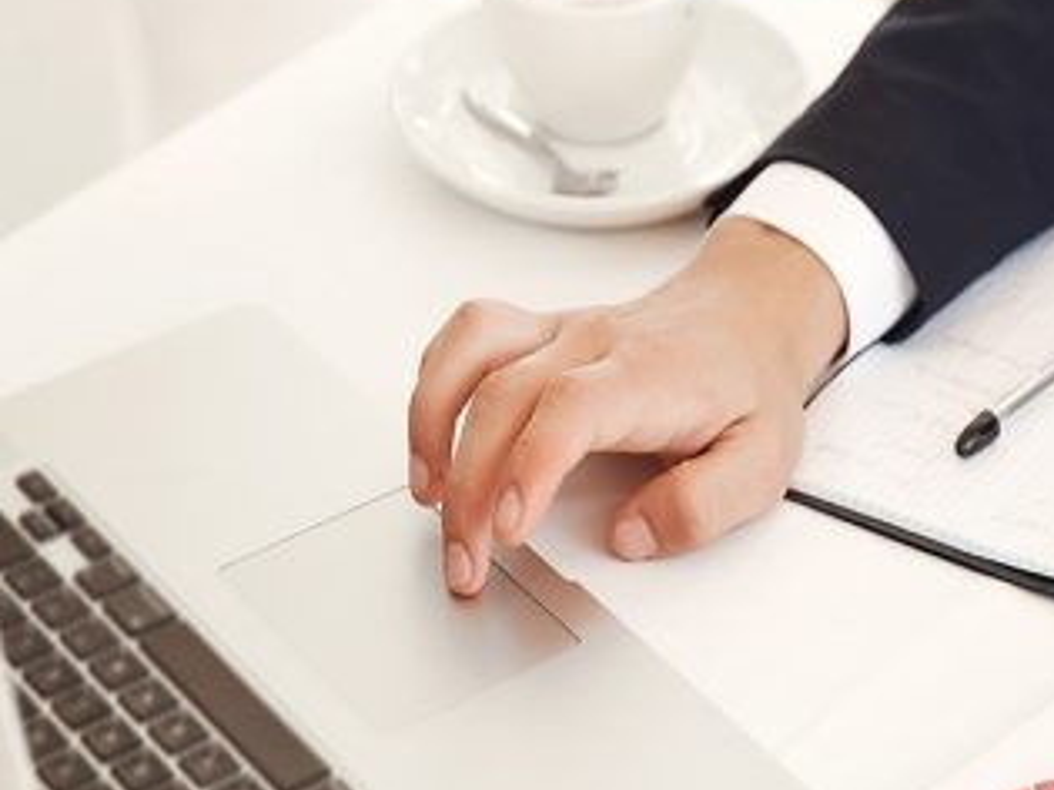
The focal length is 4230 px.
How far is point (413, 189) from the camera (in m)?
1.530
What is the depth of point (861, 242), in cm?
144.2
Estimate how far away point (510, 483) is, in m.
1.332
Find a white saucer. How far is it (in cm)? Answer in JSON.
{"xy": [647, 165], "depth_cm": 154.1}
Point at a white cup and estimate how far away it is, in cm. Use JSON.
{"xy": [597, 8], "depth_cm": 150.0}
